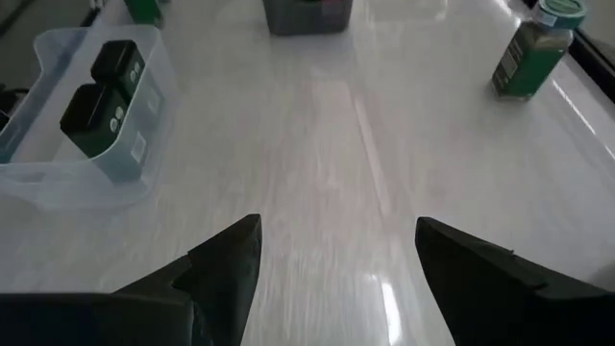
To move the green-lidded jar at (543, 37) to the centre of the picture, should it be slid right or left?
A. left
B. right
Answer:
A
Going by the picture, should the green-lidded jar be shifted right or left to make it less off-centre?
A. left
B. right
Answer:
A
